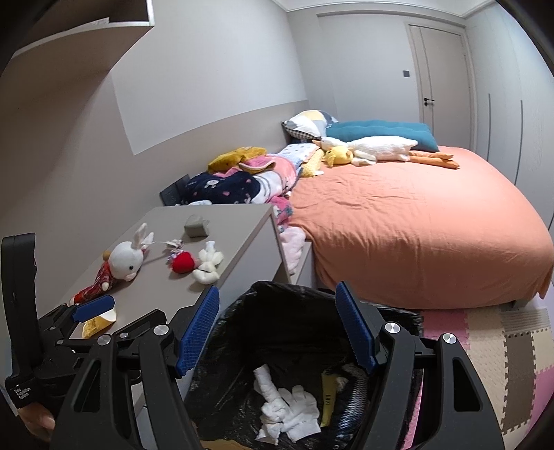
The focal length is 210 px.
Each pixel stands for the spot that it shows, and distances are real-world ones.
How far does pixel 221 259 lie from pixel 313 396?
1.167 ft

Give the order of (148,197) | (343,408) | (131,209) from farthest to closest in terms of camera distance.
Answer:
(148,197) > (131,209) > (343,408)

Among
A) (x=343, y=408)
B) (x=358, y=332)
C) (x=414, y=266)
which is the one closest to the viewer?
(x=358, y=332)

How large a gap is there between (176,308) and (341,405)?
0.360m

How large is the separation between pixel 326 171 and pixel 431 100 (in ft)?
7.335

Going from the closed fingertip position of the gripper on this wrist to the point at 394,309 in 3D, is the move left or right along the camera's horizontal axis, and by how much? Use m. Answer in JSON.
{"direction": "right", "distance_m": 0.190}

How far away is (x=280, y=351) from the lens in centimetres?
46.0

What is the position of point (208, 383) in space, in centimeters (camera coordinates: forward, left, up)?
(28.0, 11.6, -25.4)

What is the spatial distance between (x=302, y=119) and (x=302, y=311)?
6.146 feet

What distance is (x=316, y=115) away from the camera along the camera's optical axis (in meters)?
1.859

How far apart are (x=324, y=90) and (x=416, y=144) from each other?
1.720 meters

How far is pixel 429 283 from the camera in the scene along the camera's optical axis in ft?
2.453

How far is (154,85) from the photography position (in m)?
0.600

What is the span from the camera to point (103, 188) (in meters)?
0.508

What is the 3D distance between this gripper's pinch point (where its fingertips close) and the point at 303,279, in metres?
0.708

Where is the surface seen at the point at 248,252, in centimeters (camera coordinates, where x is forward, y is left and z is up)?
(43.1, 6.0, -4.1)

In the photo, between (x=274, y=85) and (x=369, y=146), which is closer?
(x=369, y=146)

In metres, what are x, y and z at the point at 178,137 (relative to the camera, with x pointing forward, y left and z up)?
(0.778, 0.428, 0.408)

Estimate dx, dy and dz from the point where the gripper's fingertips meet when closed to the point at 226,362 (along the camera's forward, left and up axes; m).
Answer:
(0.210, 0.097, -0.209)

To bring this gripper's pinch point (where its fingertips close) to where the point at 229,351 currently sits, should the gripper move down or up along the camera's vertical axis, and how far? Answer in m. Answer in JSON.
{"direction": "down", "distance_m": 0.188}

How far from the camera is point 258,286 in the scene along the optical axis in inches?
15.58

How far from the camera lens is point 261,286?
1.292ft

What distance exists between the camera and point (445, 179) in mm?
1000

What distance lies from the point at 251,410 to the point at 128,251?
452mm

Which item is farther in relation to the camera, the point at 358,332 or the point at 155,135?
the point at 155,135

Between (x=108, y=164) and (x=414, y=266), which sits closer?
(x=108, y=164)

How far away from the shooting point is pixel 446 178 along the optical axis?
1005 millimetres
